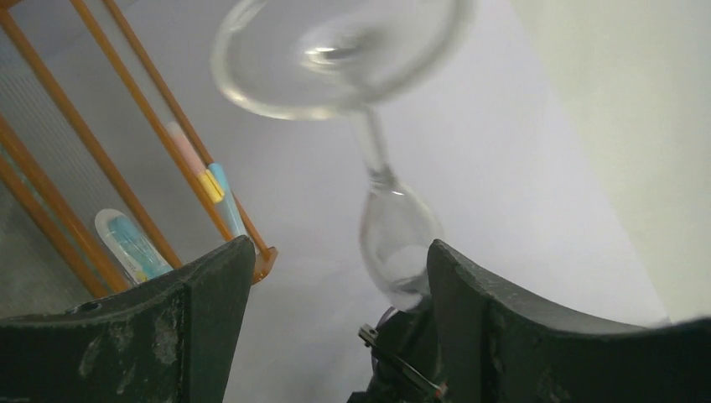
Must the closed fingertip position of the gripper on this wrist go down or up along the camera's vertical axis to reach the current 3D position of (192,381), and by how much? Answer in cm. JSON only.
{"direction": "down", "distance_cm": 2.9}

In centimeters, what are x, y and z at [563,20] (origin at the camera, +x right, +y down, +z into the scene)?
(42.0, -36.7, 71.8)

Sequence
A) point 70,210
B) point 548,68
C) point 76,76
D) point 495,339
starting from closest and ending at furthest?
point 495,339 → point 70,210 → point 76,76 → point 548,68

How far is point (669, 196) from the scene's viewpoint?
30.42 inches

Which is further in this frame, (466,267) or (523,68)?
(523,68)

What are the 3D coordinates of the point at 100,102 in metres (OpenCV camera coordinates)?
(-0.472, -0.189, 0.664)

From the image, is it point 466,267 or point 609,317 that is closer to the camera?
point 466,267

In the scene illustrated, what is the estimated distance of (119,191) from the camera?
1.737 feet

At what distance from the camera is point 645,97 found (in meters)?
0.744

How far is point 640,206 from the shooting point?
774mm

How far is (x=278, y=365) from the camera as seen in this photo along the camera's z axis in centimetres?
69.9

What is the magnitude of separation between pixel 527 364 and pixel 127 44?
1.945 feet

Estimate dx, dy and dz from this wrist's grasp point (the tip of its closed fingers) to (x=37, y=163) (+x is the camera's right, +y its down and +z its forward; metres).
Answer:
(-0.364, -0.065, 0.268)

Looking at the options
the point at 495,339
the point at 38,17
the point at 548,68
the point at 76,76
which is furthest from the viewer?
the point at 548,68

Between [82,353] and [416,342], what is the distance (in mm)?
236

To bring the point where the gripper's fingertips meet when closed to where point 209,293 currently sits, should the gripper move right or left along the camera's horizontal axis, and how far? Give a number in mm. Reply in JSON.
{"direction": "left", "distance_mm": 36}

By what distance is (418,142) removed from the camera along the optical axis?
659mm

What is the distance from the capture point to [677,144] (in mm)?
758

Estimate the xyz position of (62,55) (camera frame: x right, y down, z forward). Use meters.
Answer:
(-0.536, -0.271, 0.656)

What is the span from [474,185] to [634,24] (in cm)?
48.0

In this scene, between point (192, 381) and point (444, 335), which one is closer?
point (192, 381)

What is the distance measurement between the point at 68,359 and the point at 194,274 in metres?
0.049

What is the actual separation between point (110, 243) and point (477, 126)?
60.1 centimetres

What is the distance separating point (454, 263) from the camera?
0.114 m

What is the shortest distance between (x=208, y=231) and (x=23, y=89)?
0.333 meters

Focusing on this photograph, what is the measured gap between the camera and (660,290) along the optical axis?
79.7cm

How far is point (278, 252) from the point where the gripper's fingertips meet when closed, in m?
0.552
